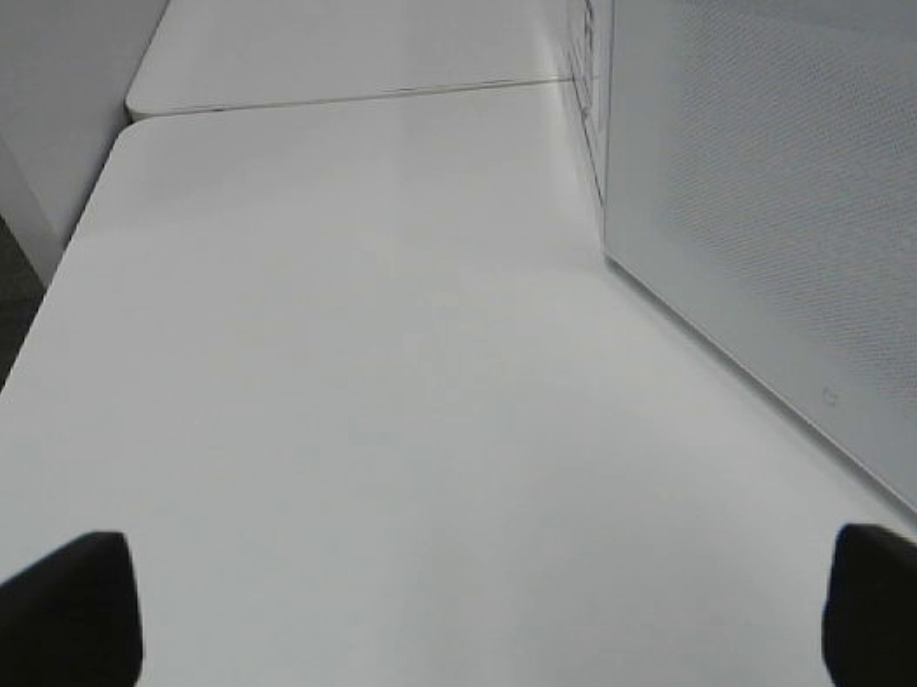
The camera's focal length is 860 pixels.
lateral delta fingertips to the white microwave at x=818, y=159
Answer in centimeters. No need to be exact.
14 to the right
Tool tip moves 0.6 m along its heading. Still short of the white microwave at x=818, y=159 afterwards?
Nope.
